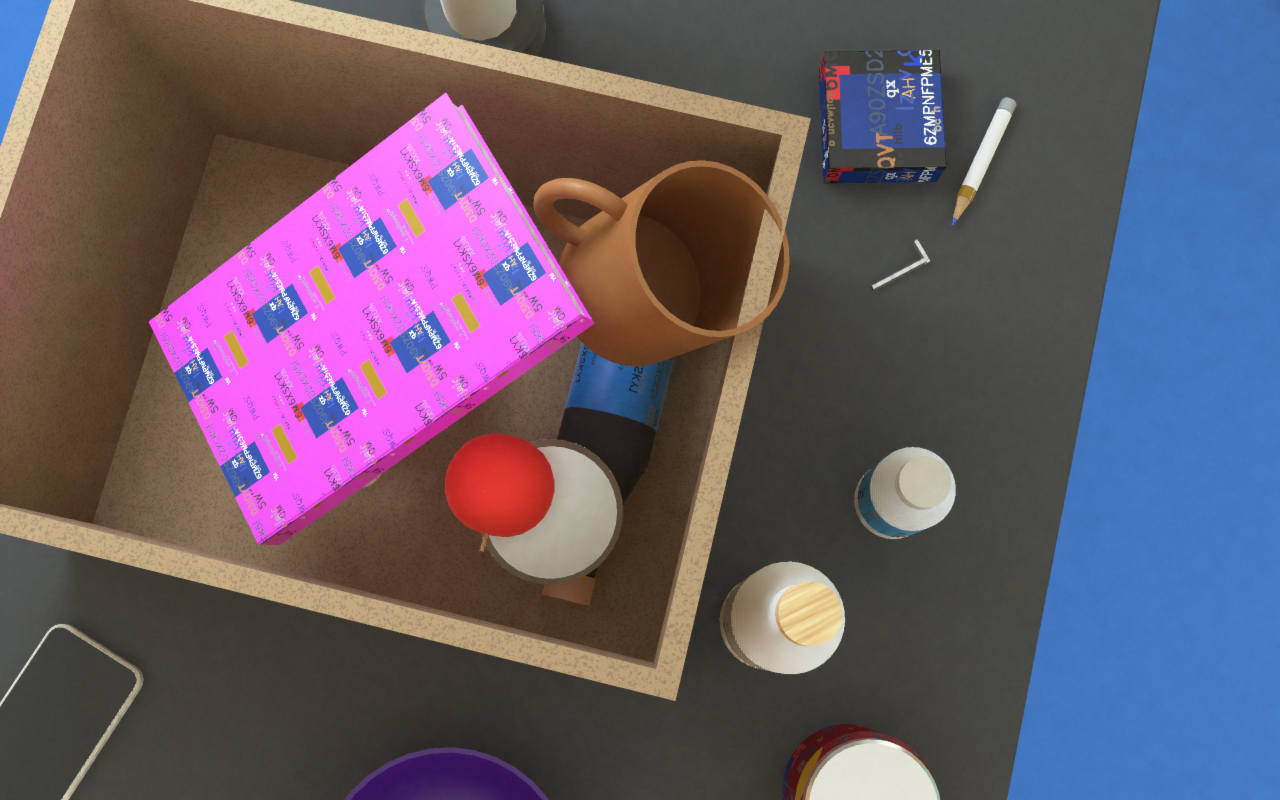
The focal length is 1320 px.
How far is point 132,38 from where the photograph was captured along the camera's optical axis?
0.758 meters

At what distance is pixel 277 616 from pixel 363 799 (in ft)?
0.437

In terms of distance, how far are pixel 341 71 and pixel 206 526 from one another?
1.029ft

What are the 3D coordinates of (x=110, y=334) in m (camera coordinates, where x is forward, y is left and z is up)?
(0.819, 0.329, 0.041)

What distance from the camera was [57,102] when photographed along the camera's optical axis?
2.281 feet

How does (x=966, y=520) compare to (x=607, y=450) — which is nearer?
(x=607, y=450)

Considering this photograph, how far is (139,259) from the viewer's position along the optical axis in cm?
83.4

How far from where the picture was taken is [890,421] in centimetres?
86.9

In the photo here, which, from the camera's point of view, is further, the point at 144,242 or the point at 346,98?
the point at 144,242

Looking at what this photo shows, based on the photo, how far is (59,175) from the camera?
2.344ft

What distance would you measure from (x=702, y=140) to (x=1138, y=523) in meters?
1.204

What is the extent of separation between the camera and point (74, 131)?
0.719 metres

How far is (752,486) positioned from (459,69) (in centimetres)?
33.2

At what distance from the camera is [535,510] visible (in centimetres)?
71.6

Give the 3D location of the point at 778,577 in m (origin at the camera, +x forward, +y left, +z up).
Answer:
(0.691, -0.073, -0.093)

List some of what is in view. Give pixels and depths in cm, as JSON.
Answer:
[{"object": "box", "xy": [882, 116], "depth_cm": 87.5}, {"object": "bottle", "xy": [783, 618], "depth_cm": 61.8}]

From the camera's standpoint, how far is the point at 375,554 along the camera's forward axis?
2.795 feet

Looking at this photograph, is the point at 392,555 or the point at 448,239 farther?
the point at 392,555
